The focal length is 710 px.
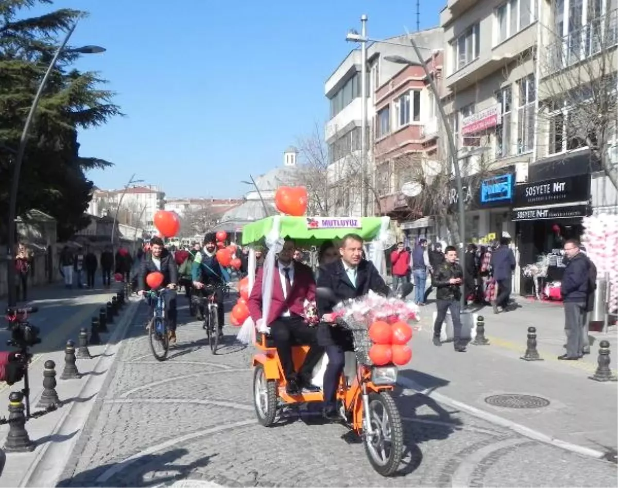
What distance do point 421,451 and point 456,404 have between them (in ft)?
6.91

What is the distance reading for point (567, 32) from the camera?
19.5 metres

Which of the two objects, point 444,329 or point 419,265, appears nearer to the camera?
point 444,329

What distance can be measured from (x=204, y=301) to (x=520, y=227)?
13450 millimetres

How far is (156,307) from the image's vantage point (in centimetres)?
1168

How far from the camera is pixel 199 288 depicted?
43.3 feet

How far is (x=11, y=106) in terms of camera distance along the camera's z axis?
23.1 m

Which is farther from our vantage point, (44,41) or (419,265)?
(44,41)

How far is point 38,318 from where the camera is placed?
18.0 meters

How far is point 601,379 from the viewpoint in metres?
9.59

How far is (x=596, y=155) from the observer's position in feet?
47.0

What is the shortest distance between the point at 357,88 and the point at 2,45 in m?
23.2

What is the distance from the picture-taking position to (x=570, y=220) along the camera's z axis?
20312 millimetres

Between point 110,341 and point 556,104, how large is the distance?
36.8ft

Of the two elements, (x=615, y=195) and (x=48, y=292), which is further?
(x=48, y=292)

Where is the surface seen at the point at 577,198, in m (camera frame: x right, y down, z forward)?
(7.07, -1.20, 18.78)

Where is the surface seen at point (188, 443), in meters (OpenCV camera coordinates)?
(-1.12, 1.85, 6.62)

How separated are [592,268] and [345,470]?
6791 mm

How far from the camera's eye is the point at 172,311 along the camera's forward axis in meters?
12.3

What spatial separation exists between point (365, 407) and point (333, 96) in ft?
150

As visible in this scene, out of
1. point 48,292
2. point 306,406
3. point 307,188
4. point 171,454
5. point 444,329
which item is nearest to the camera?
point 171,454

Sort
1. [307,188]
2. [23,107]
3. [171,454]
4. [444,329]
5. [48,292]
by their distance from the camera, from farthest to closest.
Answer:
1. [307,188]
2. [48,292]
3. [23,107]
4. [444,329]
5. [171,454]

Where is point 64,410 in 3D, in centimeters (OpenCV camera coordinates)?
(-279, 189, 812)
